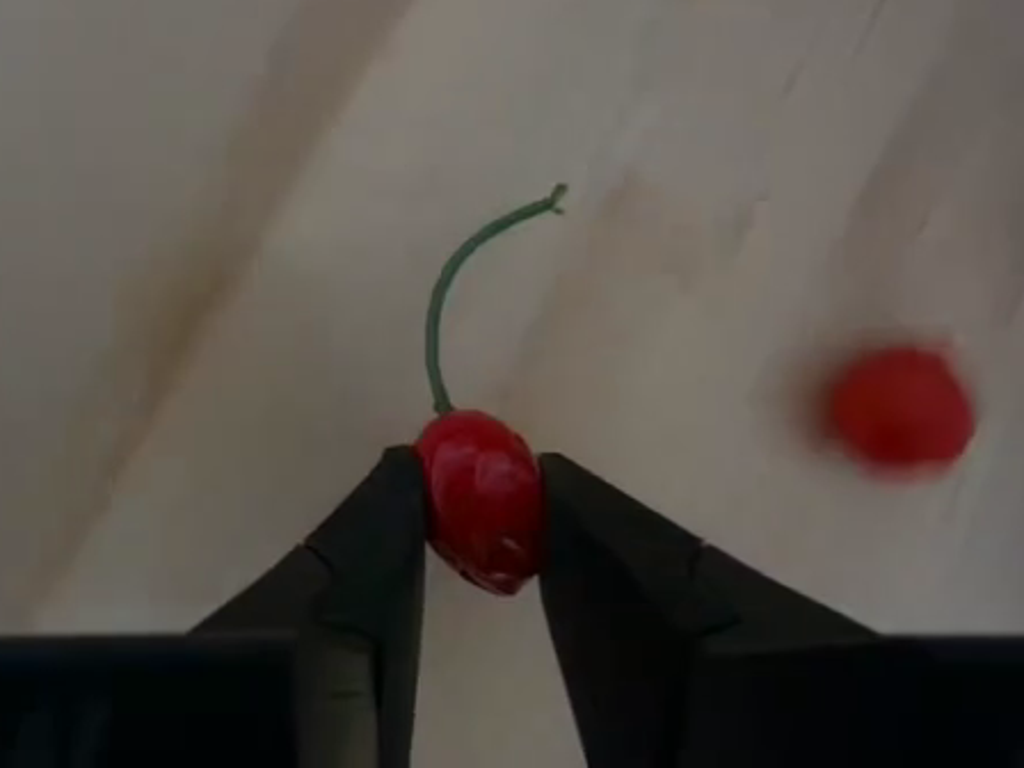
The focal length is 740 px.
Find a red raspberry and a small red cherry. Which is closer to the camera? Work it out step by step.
Red raspberry: pixel (901, 410), depth ~ 13.6 cm
Small red cherry: pixel (474, 494), depth ~ 10.0 cm
Compare the depths: 10.0 < 13.6
Closer to the camera: small red cherry
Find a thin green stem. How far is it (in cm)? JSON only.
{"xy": [440, 298], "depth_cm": 13.0}
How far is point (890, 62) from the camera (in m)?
0.149
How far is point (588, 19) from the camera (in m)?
0.133
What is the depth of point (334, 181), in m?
0.124
